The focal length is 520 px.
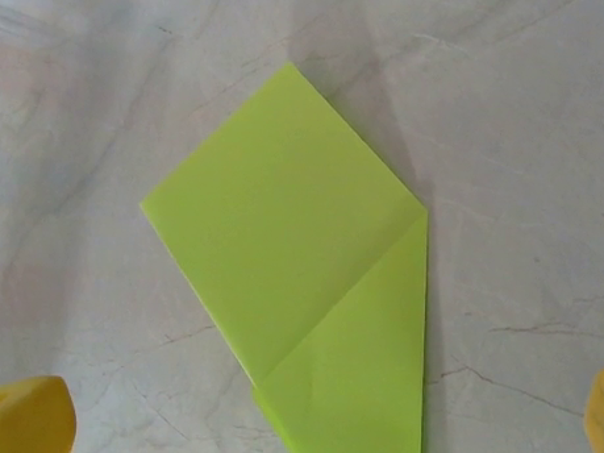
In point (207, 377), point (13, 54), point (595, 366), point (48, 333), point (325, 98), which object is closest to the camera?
point (595, 366)

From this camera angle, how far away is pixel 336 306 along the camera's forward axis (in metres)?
0.193

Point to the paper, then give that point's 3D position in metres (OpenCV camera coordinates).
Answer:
(300,285), at (0.000, 0.022, 0.201)

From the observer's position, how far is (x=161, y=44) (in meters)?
0.325

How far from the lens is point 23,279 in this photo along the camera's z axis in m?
0.436

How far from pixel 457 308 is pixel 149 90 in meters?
0.244

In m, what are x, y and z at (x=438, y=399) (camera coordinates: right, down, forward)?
(0.047, 0.059, 0.176)

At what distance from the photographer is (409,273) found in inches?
7.25

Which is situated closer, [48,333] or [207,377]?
[207,377]

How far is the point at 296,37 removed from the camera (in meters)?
0.241

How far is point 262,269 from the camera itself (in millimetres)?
208

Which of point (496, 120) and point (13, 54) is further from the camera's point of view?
point (13, 54)

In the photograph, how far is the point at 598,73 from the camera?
15.0 centimetres

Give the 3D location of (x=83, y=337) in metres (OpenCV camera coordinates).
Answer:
(-0.146, 0.074, 0.353)

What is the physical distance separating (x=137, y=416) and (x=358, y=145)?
20.5 centimetres

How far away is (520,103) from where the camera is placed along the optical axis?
0.165 metres

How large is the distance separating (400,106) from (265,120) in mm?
59

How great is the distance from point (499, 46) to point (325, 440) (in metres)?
0.151
